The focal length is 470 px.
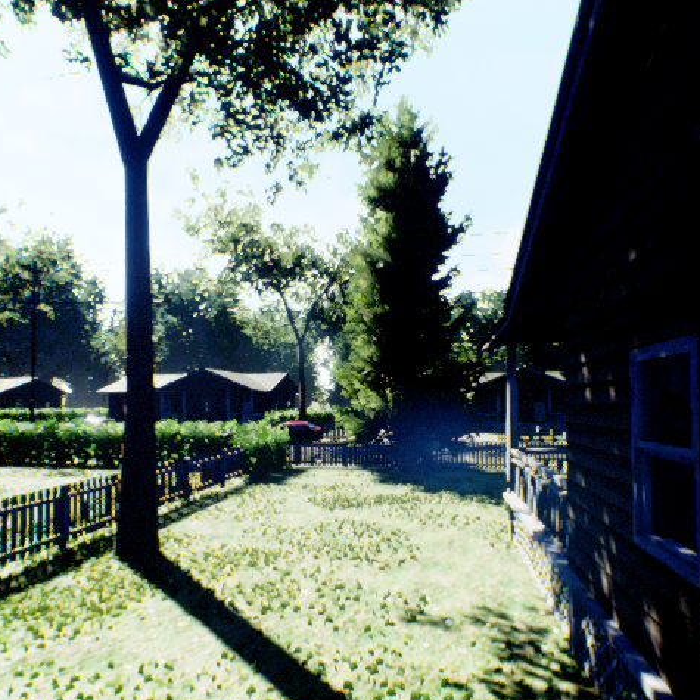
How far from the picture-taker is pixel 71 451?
78.8 feet

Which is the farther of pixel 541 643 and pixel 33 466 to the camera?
pixel 33 466

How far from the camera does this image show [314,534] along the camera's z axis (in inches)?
428

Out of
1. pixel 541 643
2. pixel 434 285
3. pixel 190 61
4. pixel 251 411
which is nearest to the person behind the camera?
pixel 541 643

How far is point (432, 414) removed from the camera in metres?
20.0

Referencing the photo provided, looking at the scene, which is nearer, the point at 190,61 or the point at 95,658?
the point at 95,658

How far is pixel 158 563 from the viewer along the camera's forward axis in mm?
8758

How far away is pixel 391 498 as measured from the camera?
568 inches

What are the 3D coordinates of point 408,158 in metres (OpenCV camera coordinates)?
(2.72, -8.66, 22.35)

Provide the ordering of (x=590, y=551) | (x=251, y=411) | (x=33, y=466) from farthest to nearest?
(x=251, y=411) → (x=33, y=466) → (x=590, y=551)

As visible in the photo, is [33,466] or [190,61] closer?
[190,61]

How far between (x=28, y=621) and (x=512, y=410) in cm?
954

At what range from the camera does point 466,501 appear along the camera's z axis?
14.4 metres

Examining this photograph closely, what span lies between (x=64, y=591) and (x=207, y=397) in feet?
160

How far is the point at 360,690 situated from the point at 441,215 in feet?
63.5

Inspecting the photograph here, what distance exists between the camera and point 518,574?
8213 millimetres

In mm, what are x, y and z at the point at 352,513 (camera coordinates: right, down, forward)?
(89, 4633, 12923)

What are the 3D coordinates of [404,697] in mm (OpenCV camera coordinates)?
(578, 3682, 4681)

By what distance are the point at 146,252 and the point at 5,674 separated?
304 inches

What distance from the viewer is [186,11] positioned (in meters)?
9.10

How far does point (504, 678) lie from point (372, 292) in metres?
17.2

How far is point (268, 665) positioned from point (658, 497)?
15.1 ft

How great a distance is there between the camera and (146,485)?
30.9ft
